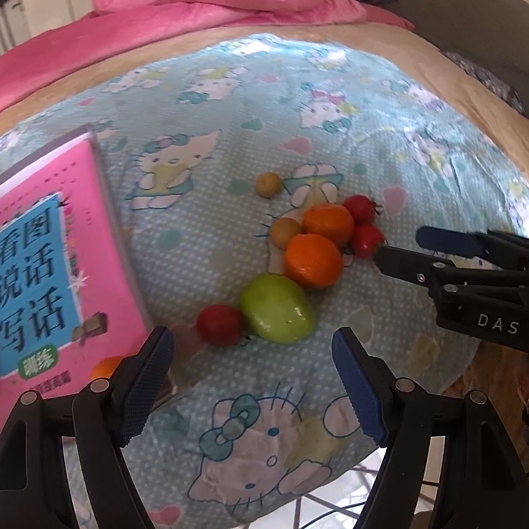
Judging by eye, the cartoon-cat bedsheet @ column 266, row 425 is 15.3 cm from the camera.
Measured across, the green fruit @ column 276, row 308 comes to 4.1 cm.
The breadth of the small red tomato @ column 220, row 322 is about 3.1 cm.
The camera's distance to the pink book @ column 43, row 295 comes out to 17.6 cm.
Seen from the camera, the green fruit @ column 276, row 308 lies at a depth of 16.6 cm.
